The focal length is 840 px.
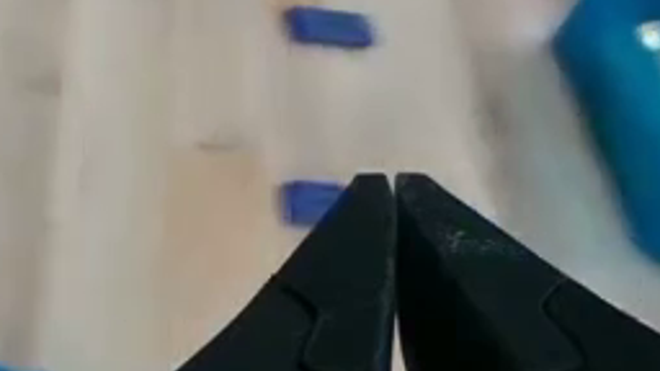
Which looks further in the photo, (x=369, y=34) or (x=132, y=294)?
(x=369, y=34)

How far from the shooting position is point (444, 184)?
1.406ft

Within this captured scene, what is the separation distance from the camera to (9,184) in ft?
1.034

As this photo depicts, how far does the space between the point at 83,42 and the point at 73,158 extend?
60mm

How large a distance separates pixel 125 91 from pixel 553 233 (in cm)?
23.1

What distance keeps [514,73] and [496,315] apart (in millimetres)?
453

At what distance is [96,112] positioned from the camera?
349 mm

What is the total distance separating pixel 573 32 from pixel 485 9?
0.056m

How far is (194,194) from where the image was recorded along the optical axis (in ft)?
1.161

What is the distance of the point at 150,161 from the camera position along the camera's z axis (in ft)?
1.153

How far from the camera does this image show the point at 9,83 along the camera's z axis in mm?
335

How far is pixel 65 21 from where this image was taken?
14.36 inches

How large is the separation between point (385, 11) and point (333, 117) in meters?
0.096

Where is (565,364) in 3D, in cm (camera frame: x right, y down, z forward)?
(1.7, 1.3, 6.4)

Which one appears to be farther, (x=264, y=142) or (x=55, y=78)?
(x=264, y=142)

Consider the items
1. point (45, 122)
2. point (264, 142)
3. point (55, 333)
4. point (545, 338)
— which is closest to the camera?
point (545, 338)

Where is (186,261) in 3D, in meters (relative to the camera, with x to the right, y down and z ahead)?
(-0.056, 0.029, 0.338)

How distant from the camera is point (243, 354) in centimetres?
6.5

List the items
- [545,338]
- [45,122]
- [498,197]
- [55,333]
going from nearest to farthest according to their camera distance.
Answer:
[545,338] → [55,333] → [45,122] → [498,197]

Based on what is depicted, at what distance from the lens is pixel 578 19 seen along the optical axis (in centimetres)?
51.6

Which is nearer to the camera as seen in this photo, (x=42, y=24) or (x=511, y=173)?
(x=42, y=24)

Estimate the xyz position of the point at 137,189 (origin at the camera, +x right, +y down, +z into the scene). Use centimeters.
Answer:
(-7.7, 0.1, 34.2)

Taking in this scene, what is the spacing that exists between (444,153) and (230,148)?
12.2 centimetres
